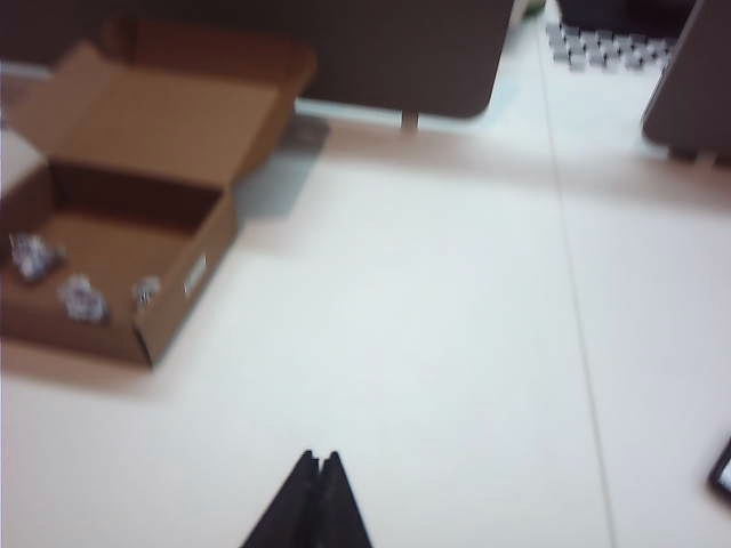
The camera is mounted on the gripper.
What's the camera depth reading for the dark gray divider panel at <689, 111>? Roughly 26 inches.
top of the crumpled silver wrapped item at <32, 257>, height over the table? Its top is 1 inch up.
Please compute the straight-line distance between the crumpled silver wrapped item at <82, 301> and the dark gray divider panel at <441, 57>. It's about 19 inches.
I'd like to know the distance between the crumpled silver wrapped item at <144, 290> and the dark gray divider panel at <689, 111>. About 26 inches apart.
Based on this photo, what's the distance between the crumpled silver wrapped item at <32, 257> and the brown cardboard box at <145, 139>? Just about 6 inches.
